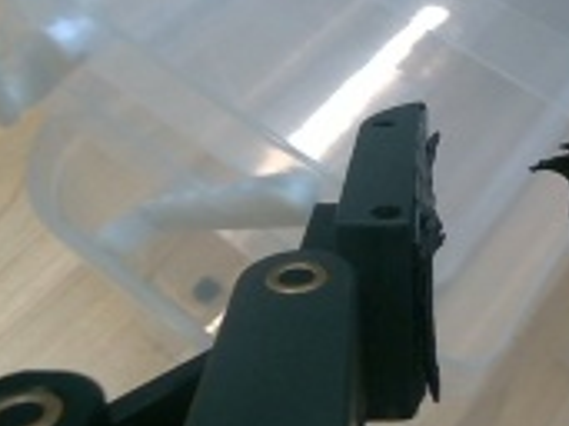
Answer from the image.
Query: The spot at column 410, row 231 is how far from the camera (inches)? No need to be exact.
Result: I'd say 3 inches.
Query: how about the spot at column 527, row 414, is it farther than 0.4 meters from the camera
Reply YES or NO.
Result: NO.
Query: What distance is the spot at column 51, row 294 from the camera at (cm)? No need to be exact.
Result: 33 centimeters.
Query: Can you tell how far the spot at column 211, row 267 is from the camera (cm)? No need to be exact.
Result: 33 centimeters or so.
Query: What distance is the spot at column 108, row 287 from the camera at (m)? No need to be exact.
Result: 0.33 meters.
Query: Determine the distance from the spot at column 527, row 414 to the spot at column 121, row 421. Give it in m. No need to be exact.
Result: Best guess: 0.24 meters.
